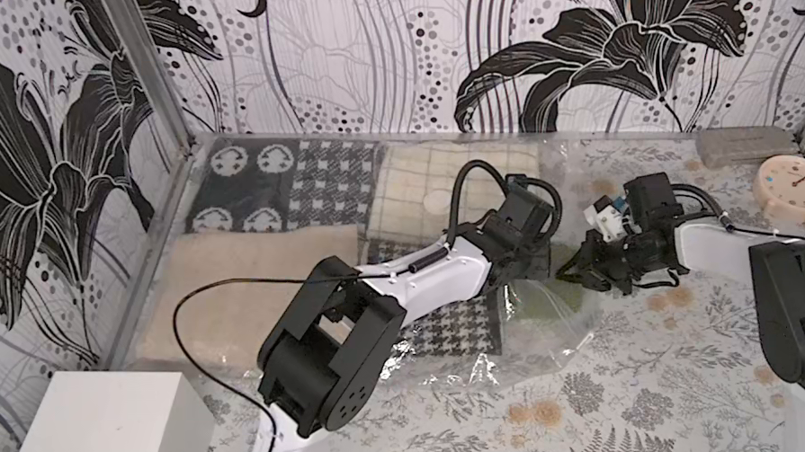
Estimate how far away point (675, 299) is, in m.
1.013
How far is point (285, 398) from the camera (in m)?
0.582
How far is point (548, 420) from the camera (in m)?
0.893
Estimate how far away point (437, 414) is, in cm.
90.1
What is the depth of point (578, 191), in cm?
114.0
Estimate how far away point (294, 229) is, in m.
1.051
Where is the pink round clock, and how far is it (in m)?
(791, 181), 1.128 m
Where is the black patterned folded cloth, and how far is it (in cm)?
(238, 182), 111.4 cm
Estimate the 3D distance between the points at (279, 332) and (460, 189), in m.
0.287
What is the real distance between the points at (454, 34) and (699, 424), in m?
0.709
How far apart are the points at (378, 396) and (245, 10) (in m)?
0.643
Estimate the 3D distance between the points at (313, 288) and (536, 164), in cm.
62.8
